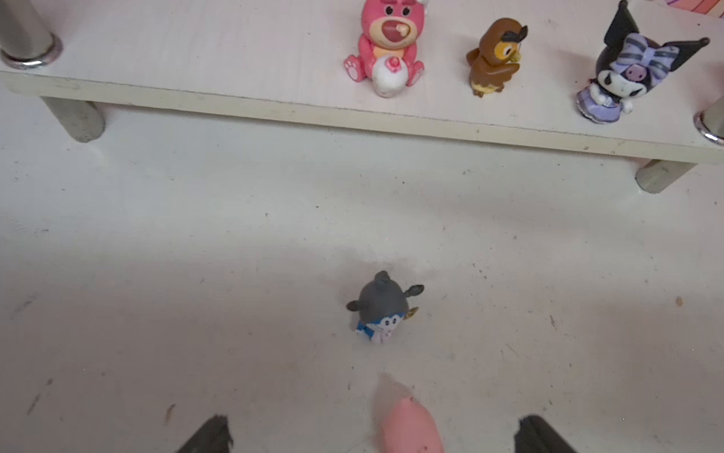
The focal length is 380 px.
Give the depth of the rack at pixel <209, 16> relative to the camera.
[A] 25.7 cm
[B] 12.1 cm
[C] 37.4 cm
[D] 17.6 cm
[A] 25.7 cm
From this vantage point, how far off is point <302, 440>?
[A] 4.7 cm
[B] 13.0 cm
[C] 21.5 cm
[D] 7.8 cm
[C] 21.5 cm
How far does the camera sit from point <177, 185>?
[A] 40.2 cm
[B] 59.0 cm
[C] 86.7 cm
[D] 27.3 cm
[D] 27.3 cm
What distance is point <8, 422> from the camera at?
[A] 20.3 cm
[B] 37.8 cm
[A] 20.3 cm
How far off is point <563, 200> from whoever took this picture?
[A] 17.6 cm
[B] 31.5 cm
[B] 31.5 cm
Quick one: how much further out is point <460, 157> than point <143, 101>?
[A] 1.8 cm
[B] 4.0 cm
[C] 19.2 cm
[D] 8.7 cm
[D] 8.7 cm
What depth would a depth sensor at the camera report for point <621, 143>?
[A] 26.3 cm
[B] 43.2 cm
[C] 70.7 cm
[A] 26.3 cm
